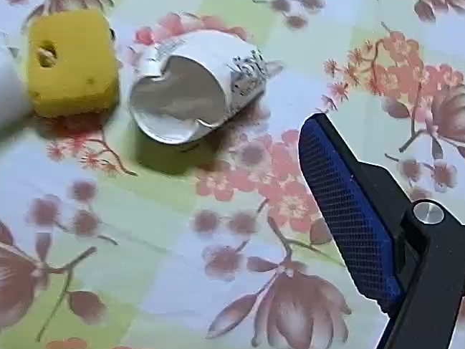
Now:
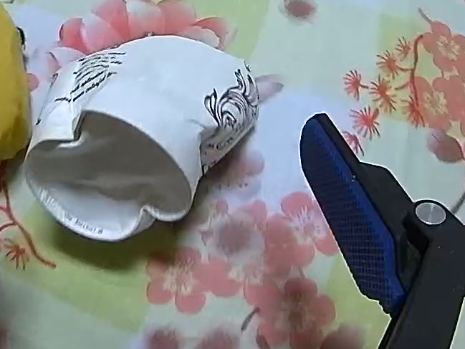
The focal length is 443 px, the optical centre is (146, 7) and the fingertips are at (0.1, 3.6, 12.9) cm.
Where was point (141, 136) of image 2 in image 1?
[203, 71]
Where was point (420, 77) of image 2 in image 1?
[378, 65]
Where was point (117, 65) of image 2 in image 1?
[183, 41]
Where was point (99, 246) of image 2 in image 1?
[168, 154]
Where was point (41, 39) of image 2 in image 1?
[123, 39]
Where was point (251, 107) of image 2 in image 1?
[262, 76]
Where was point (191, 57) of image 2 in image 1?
[227, 40]
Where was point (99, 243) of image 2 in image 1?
[168, 148]
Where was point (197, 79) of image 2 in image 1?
[230, 50]
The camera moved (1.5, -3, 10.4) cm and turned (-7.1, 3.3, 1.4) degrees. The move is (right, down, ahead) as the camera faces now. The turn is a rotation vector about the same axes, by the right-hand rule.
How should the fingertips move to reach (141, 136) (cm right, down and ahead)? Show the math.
Match in image 1: (203, 71)
Lens distortion: small
With the camera's turn undone = (203, 71) rotated by (7.1, -3.3, -1.4) degrees = (178, 14)
Disparity in y = 14 - 136 = -122 px
Pixels from centre = 14 - 7 = 7 px
Depth = (focal length * move down - pixels from centre * move ahead) / disparity = (443 * (-3) - 7 * 10.4) / (-122) = (-1329 - 72.8) / (-122) = -1401.8 / (-122) = 11.5 cm
Right of the camera = (x - centre x) * depth / focal length = (141 - 146) * 11.5 / 443 = -0.1 cm
Down from the camera = (y - centre y) * depth / focal length = (136 - 7) * 11.5 / 443 = 3.3 cm
Offset = (right, down, depth) - fingertips = (-0.1, 3.3, 11.5) - (0.1, 3.6, 12.9) = (-0.2, -0.3, -1.4) cm
Between the fingers? yes
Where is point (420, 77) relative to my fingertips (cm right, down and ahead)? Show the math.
Match in image 1: (378, 65)
Lens distortion: too large to triangulate
Depth by eye ~ 17.2 cm
Right of the camera ~ 12.5 cm
Down from the camera ~ 3.2 cm
Offset = (right, down, depth) - fingertips = (12.5, 3.2, 17.2) - (0.1, 3.6, 12.9) = (12.4, -0.4, 4.3) cm
Between the fingers? no
